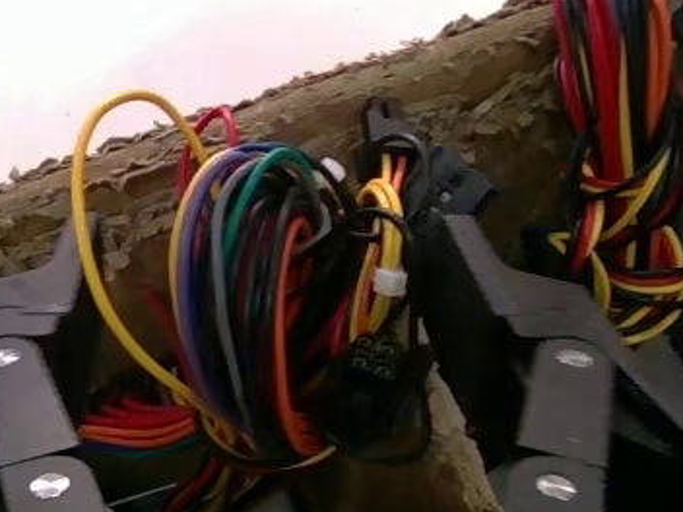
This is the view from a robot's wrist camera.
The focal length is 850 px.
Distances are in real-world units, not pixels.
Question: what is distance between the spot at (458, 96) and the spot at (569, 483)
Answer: about 11.8 centimetres

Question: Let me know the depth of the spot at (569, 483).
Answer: about 9.4 centimetres

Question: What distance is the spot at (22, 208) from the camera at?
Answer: about 18.2 centimetres

